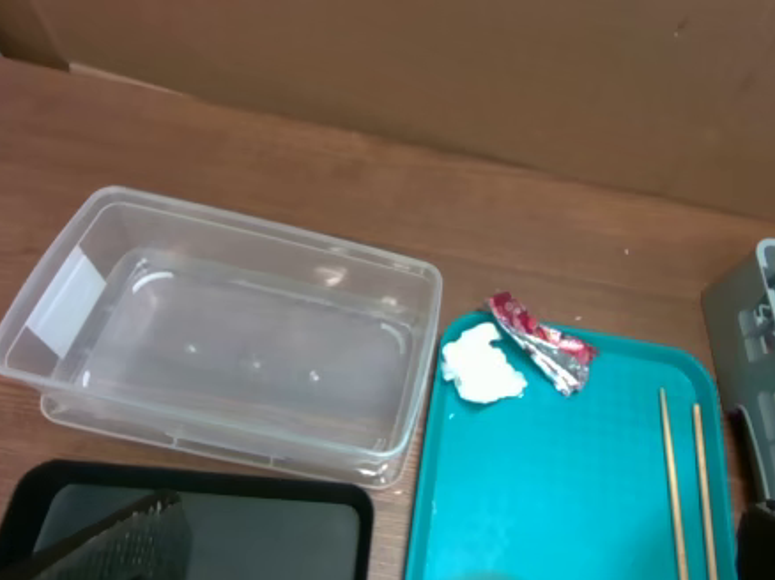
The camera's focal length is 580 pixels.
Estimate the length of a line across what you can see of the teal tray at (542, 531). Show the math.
Actual size ~ 30.8 cm
Opposite edges: (420, 481), (726, 481)
Size in the image = 726 - 420 = 306 px
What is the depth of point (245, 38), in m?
0.640
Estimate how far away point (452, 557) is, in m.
0.499
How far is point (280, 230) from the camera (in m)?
0.510
